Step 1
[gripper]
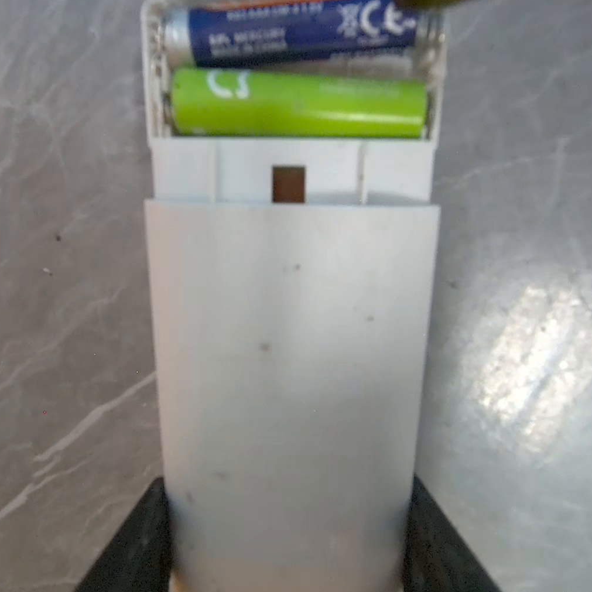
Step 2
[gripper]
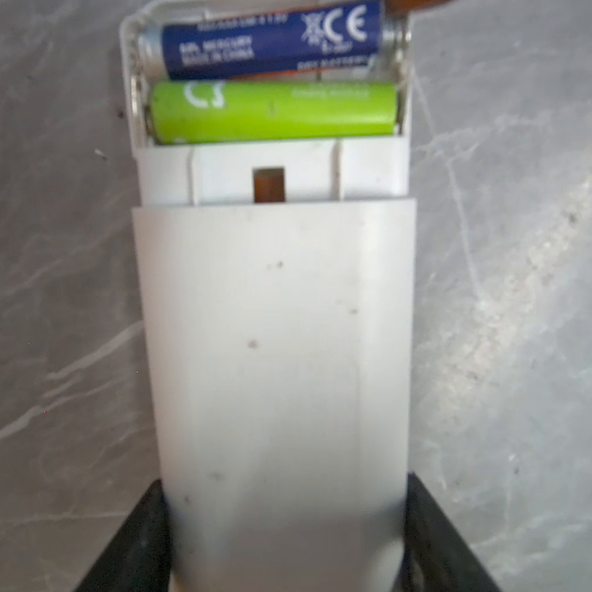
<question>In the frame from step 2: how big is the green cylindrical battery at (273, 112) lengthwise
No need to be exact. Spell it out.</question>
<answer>four centimetres</answer>
